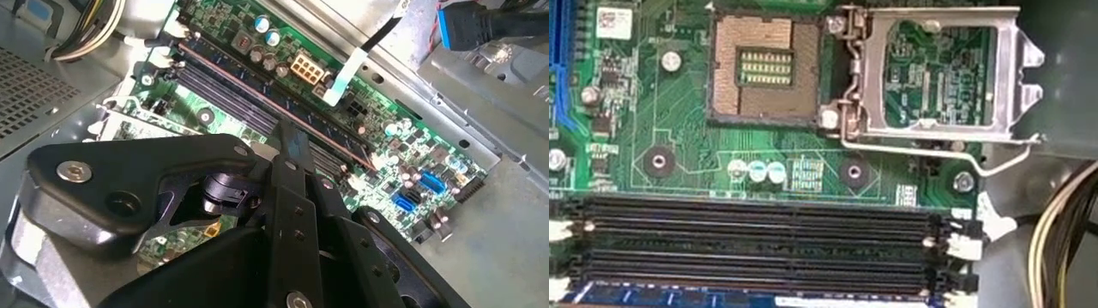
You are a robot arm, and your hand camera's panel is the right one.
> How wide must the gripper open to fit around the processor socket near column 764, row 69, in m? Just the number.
0.040
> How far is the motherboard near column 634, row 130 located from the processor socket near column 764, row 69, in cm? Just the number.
5.4
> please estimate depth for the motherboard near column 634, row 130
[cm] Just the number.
23.0
